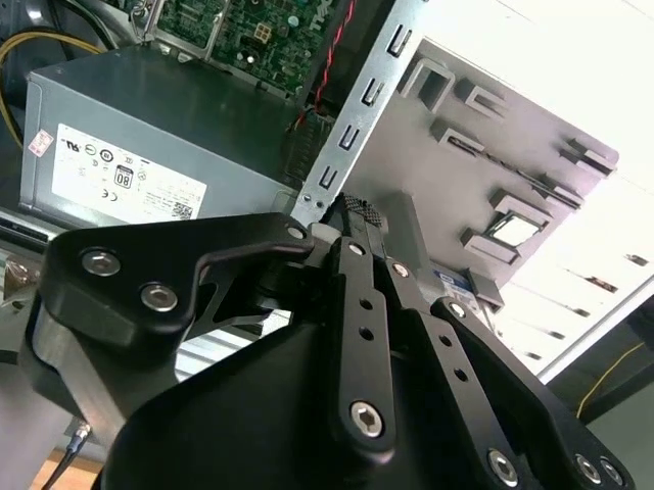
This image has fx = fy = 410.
Q: How far away from the viewer does the point at <419, 364> sit?
A: approx. 9.4 centimetres
Q: How far off is the point at <235, 277> from the point at <633, 189>?
A: approx. 41.5 centimetres
Q: Between the point at <392, 289> and the point at <382, 359>, how far is it?
A: approx. 3.9 centimetres
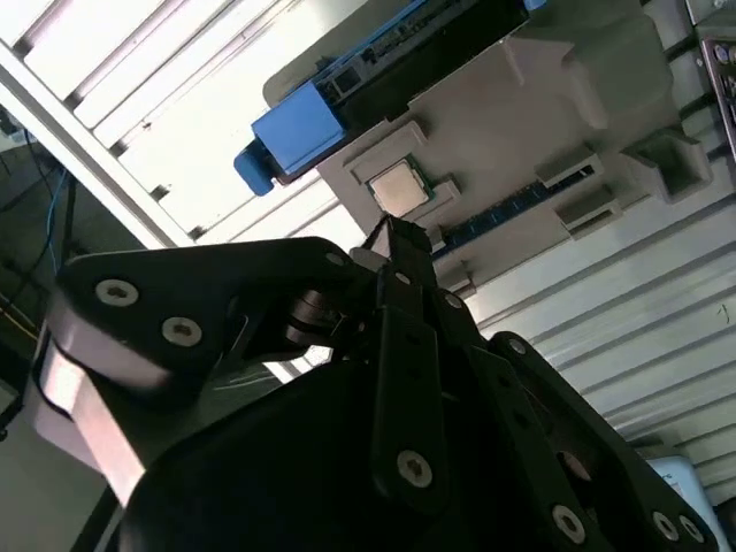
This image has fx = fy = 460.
Q: How far away from the viewer does the point at <659, 300> sit?
A: approx. 36.8 centimetres
Q: How far off is the point at <59, 320> from the point at <537, 205>?
A: approx. 28.0 centimetres
Q: Between the point at <633, 41> and the point at <587, 530>, how far is it?
A: approx. 15.3 centimetres
